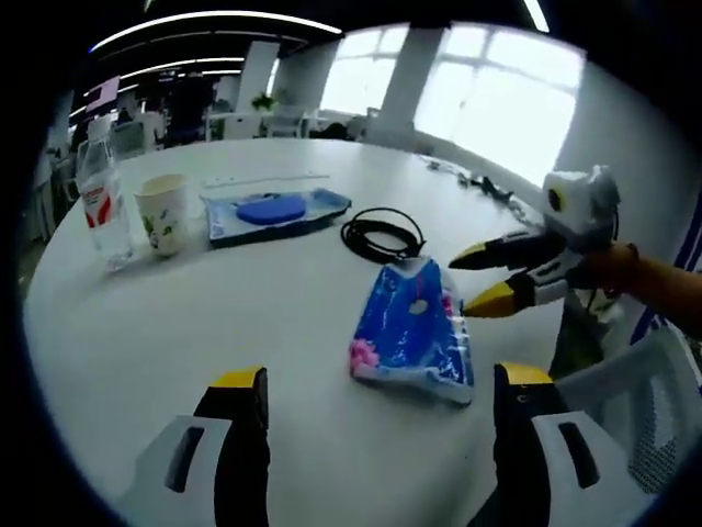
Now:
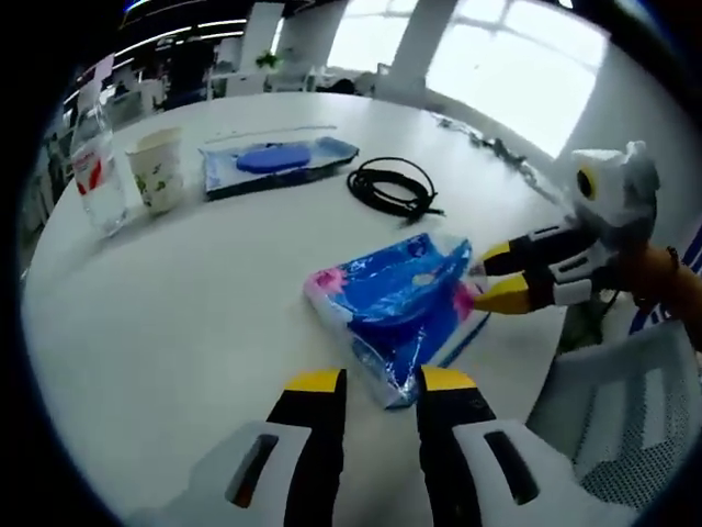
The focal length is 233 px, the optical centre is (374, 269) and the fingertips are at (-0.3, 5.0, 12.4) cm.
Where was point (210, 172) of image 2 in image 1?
[213, 221]
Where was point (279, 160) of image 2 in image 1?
[277, 212]
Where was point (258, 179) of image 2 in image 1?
[258, 230]
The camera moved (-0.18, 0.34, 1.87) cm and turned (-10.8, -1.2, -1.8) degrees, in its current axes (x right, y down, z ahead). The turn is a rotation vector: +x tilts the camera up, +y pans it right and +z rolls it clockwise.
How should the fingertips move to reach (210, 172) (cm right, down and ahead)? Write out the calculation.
Same point in image 1: (213, 221)
Lens distortion: too large to triangulate
Estimated depth ≈ 20.7 cm
Right of the camera ≈ -19.4 cm
Down from the camera ≈ -11.5 cm
From the fingertips = (right, down, depth) − fingertips = (-19.4, -11.5, 20.7) − (-0.3, 5.0, 12.4) = (-19.1, -16.5, 8.3) cm
Is that point where the fingertips would close? no
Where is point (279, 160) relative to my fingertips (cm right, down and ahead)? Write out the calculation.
Same point in image 1: (277, 212)
Lens distortion: too large to triangulate
Estimated depth ≈ 25.9 cm
Right of the camera ≈ -12.3 cm
Down from the camera ≈ -14.1 cm
From the fingertips = (right, down, depth) − fingertips = (-12.3, -14.1, 25.9) − (-0.3, 5.0, 12.4) = (-12.0, -19.1, 13.5) cm
Is that point where the fingertips would close? no
